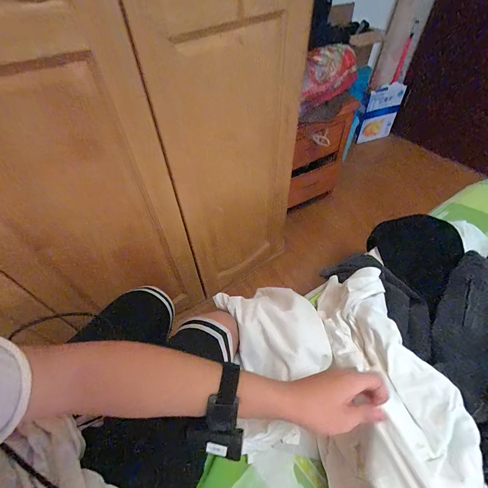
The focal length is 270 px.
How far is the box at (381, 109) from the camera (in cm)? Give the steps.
Endpoints: (391, 83), (368, 141)
Real size ≈ 34.9 cm
Size in the image = √((391 - 368)² + (141 - 83)²) = 62 px
Distance = focal length × real size / size in the image = 270 × 34.9 / 62 = 152.0 cm
